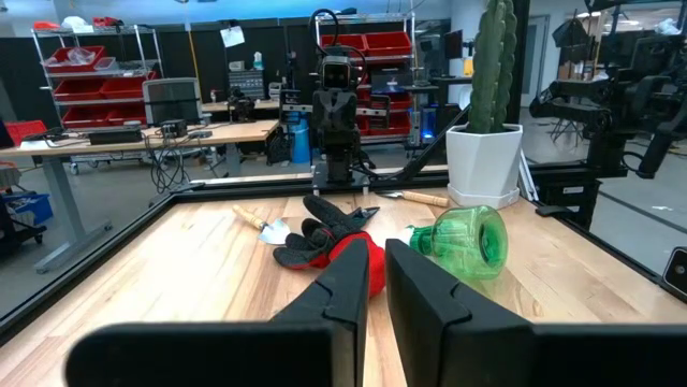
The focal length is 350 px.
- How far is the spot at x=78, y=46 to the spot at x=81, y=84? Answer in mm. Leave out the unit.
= 460
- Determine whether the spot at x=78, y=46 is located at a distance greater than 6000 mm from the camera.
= no
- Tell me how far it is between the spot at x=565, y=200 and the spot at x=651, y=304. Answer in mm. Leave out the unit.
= 454
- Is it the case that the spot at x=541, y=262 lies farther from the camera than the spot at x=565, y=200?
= no
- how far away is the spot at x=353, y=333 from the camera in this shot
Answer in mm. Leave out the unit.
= 61
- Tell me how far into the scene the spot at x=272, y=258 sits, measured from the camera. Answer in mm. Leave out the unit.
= 511
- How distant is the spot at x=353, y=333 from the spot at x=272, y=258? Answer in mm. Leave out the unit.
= 467
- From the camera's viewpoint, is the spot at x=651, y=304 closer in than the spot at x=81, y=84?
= yes
